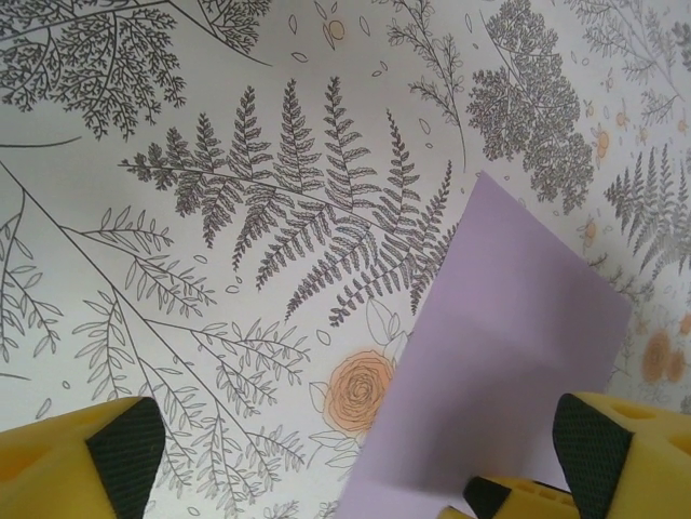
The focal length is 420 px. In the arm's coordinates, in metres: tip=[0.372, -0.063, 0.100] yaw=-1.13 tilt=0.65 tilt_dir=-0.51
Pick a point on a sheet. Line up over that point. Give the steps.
Sheet: at (509, 358)
Spot straight below the gripper: (241, 332)
Offset right in the picture: about 0.160 m
Offset up in the picture: about -0.040 m
Picture right, in the arm's axes = (cos(yaw), sin(yaw)) = (cos(-1.13), sin(-1.13)) = (0.427, -0.904)
Picture up, in the arm's axes = (-sin(yaw), cos(yaw)) = (0.904, 0.427)
Move = offset right * picture right + offset up * picture up = 0.160 * (0.427, -0.904) + (-0.040) * (0.904, 0.427) = (0.032, -0.162) m
New position = tip + move = (0.372, -0.063) + (0.032, -0.162) = (0.404, -0.225) m
Length of the move = sqrt(0.032^2 + (-0.162)^2) = 0.165 m
Lined up before moving (within 0.02 m)? 0.165 >= 0.02, so no
